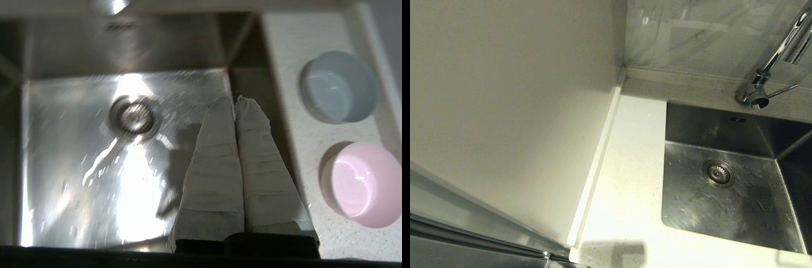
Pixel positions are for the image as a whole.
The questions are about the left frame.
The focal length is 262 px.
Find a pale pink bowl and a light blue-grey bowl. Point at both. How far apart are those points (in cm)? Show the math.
Pale pink bowl: pixel (368, 184), depth ≈ 41.9 cm
Light blue-grey bowl: pixel (337, 87), depth ≈ 46.2 cm
Gap across the image ≈ 16.6 cm
Depth gap = 46.2 - 41.9 = 4.3 cm
Distance = sqrt(gap across the image^2 + depth gap^2) = sqrt(16.6^2 + 4.3^2) = 17.1 cm
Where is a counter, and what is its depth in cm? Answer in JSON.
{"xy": [304, 146], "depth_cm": 42.2}
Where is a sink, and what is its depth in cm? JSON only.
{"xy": [68, 203], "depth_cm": 54.2}
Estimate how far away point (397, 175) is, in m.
0.405
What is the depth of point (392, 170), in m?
0.407
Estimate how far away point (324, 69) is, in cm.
45.8
